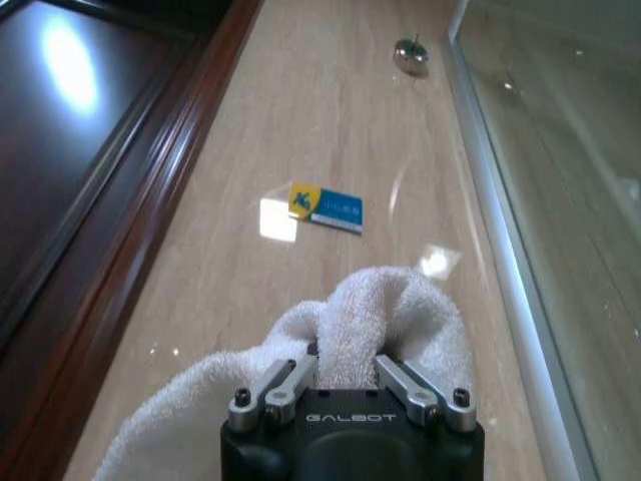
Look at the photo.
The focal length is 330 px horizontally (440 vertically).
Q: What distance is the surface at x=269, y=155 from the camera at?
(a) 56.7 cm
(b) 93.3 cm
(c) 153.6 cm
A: a
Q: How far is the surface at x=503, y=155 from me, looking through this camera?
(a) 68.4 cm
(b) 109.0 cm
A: a
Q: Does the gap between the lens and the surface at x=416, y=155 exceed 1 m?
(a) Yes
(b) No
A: b
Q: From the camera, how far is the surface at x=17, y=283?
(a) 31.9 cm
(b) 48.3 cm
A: b
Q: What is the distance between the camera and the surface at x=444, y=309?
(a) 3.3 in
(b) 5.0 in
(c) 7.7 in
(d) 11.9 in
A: c
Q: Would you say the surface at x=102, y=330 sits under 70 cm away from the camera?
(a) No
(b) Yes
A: b
